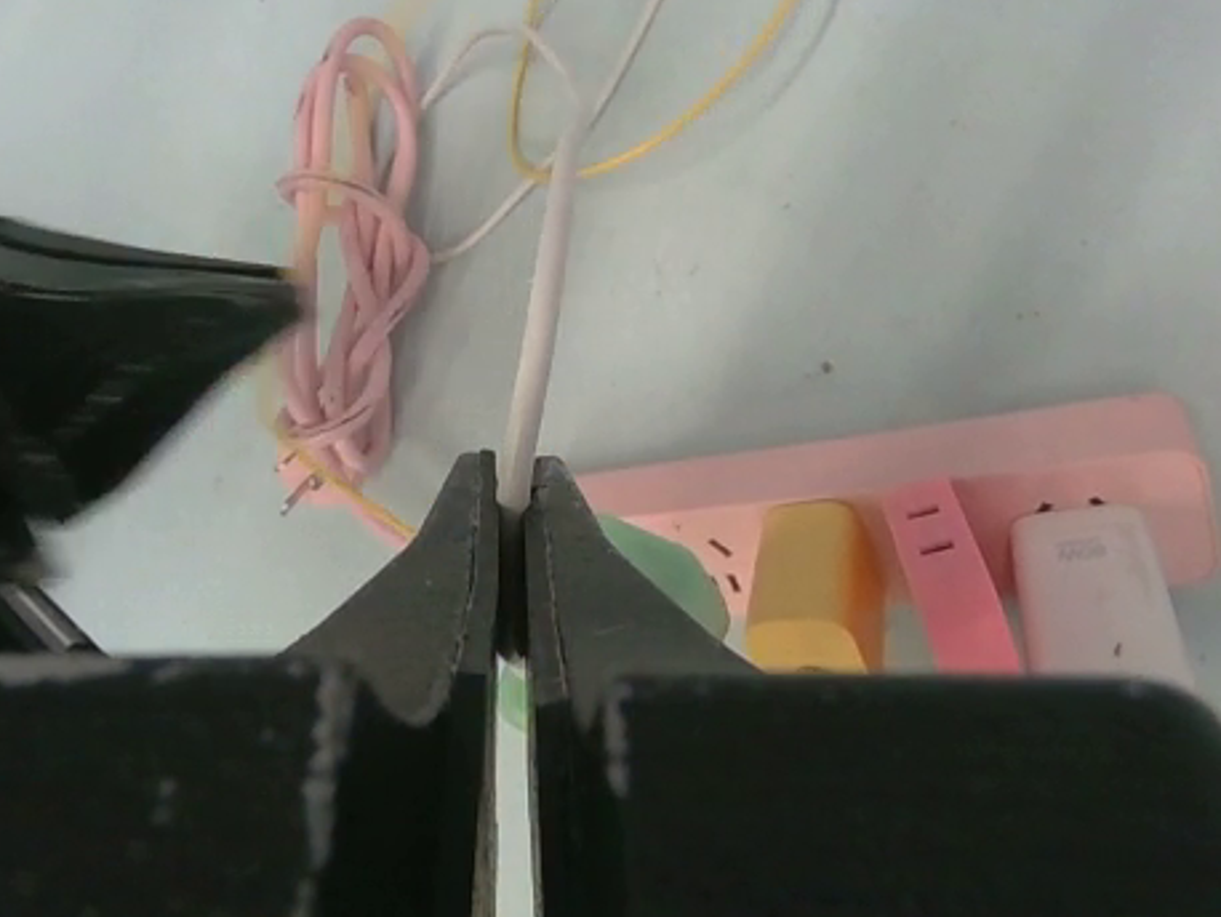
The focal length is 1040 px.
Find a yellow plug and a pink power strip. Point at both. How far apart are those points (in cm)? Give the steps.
Yellow plug: at (817, 601), depth: about 24.9 cm
Pink power strip: at (1107, 449), depth: about 24.8 cm
Difference in the image plane: about 7.9 cm
Depth difference = 24.9 - 24.8 = 0.1 cm
Total distance = sqrt(difference in the image plane^2 + depth difference^2) = sqrt(7.9^2 + 0.1^2) = 7.9 cm
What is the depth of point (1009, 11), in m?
0.327
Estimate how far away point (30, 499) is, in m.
0.244
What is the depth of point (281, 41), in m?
0.495
